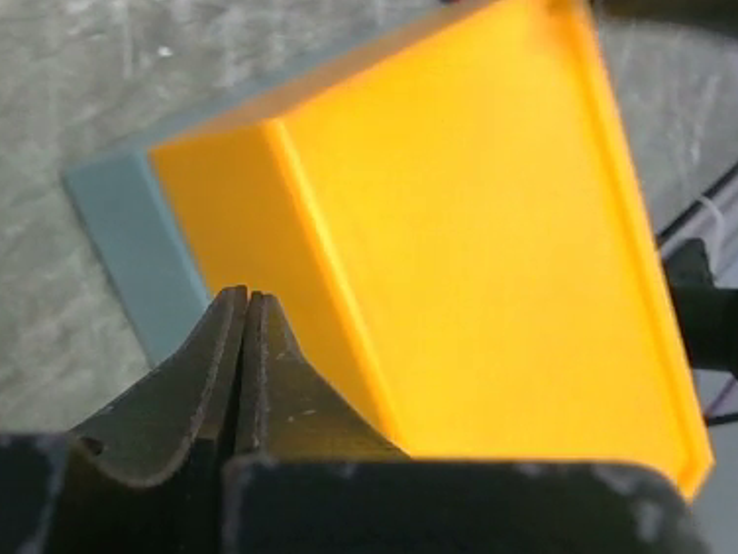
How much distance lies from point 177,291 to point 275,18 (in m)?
0.171

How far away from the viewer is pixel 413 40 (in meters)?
0.250

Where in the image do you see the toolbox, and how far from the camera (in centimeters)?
(462,213), 25.8 centimeters

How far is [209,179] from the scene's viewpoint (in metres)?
0.227

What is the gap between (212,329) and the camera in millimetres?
117

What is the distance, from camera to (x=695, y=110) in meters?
0.705

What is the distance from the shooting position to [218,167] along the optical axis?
0.724 feet

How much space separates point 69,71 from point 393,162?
157 mm

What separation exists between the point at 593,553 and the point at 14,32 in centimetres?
31.4

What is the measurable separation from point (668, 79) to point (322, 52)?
38.8cm

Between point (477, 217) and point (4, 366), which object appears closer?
point (477, 217)

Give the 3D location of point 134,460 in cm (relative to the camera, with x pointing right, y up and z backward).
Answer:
(-2.2, -1.7, -7.0)

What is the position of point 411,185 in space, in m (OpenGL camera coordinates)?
(0.013, 0.028, -0.239)

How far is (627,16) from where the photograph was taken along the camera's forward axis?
0.240 metres

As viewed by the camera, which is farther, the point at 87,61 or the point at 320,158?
the point at 87,61

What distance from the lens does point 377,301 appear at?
23.1cm

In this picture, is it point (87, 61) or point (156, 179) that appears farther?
point (87, 61)

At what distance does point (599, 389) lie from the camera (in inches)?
12.51
